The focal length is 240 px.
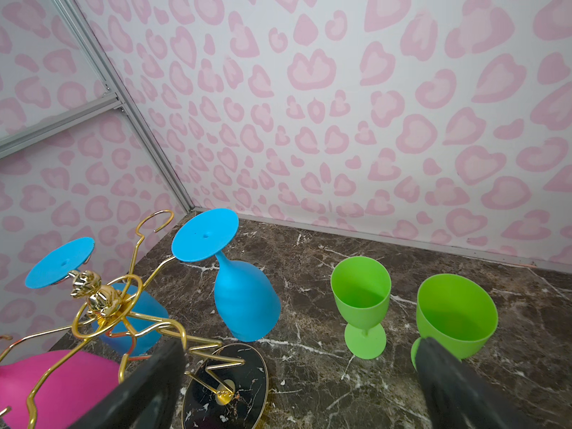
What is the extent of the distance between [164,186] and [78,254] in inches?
25.13

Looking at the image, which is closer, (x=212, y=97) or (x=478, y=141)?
(x=478, y=141)

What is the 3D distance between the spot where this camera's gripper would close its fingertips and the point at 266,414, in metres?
0.398

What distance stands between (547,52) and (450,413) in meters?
0.457

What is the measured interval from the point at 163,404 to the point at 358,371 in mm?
405

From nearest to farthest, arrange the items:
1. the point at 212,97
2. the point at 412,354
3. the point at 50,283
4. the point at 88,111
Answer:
the point at 50,283
the point at 412,354
the point at 212,97
the point at 88,111

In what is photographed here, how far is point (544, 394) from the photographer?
0.316 meters

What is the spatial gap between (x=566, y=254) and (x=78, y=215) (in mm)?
1156

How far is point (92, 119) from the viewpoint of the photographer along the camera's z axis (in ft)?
2.293

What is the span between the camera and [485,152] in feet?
1.314

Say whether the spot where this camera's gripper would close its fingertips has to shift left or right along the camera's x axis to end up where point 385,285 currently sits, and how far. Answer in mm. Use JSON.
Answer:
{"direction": "right", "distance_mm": 139}

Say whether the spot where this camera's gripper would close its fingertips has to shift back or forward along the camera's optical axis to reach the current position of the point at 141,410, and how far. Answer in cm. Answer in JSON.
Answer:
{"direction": "back", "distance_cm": 2.2}

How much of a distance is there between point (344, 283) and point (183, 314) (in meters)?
0.417

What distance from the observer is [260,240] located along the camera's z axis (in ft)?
2.313

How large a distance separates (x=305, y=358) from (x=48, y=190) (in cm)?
73.8

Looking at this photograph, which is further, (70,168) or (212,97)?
(70,168)

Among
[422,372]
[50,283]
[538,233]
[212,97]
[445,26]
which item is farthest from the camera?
[212,97]

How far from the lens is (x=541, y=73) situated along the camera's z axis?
0.315m

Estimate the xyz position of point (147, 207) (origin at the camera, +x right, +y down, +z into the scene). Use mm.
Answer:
(-476, -23, 856)

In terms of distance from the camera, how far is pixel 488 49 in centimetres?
32.8

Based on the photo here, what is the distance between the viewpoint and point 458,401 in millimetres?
67

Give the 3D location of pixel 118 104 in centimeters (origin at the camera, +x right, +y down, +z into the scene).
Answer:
(-47.8, -29.6, 72.0)

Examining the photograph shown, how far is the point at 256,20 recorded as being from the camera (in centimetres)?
45.6

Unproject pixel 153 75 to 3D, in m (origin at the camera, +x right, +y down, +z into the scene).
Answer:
(-0.345, -0.343, 0.654)

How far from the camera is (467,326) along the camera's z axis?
0.312m

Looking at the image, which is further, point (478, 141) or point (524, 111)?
point (478, 141)

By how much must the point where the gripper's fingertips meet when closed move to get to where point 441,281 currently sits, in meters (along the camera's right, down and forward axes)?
(0.206, 0.034, 0.218)
